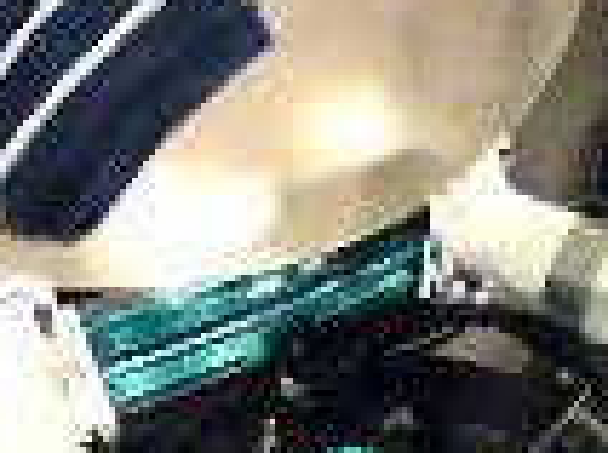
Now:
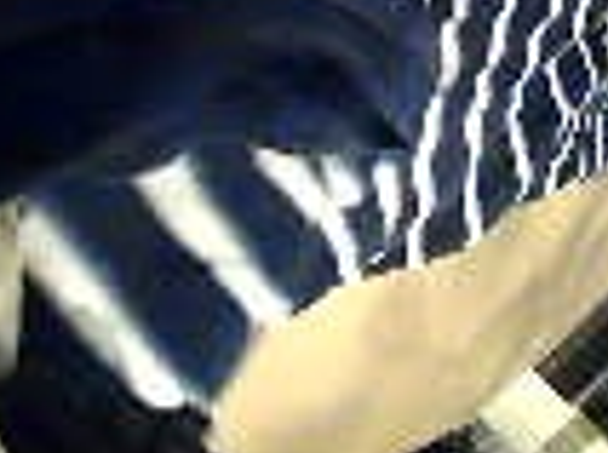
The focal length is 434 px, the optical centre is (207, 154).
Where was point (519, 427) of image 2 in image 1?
[504, 246]
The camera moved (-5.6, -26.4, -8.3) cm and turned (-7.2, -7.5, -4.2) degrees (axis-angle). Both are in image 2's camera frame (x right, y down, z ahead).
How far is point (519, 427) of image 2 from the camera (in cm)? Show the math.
Same point in image 1: (504, 246)
Lens distortion: too large to triangulate
Depth by eye ≈ 38.4 cm
